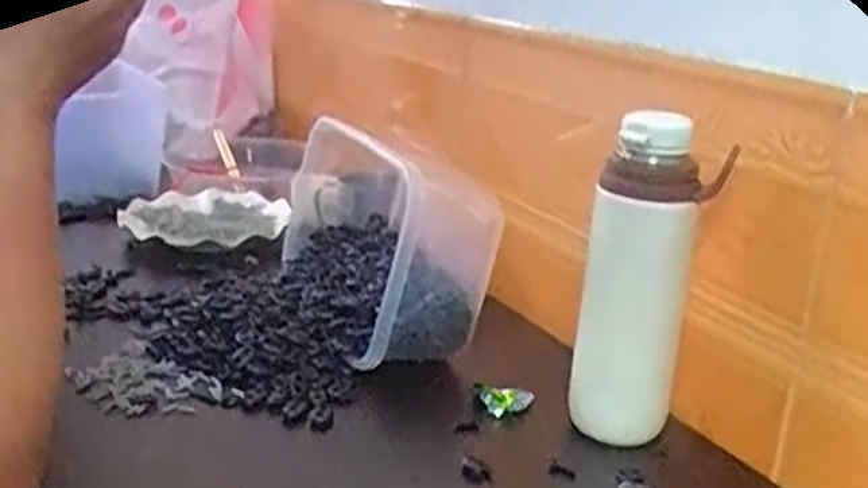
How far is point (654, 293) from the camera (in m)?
0.581
